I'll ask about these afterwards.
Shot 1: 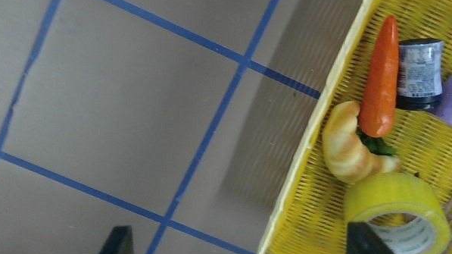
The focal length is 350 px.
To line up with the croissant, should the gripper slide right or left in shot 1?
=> right
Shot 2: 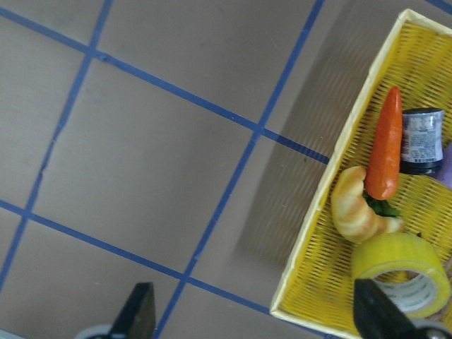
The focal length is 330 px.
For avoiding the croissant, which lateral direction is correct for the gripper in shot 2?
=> left
